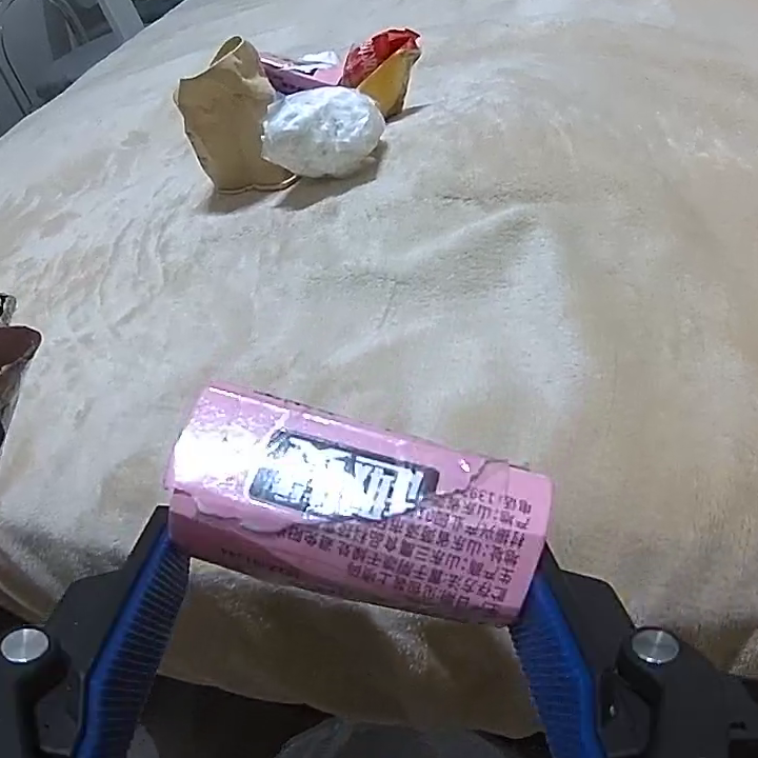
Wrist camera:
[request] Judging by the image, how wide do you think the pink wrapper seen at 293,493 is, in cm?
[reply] 2.8 centimetres
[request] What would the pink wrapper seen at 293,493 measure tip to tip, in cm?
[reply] 6.2 centimetres
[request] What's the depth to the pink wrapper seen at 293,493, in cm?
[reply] 10.1 centimetres
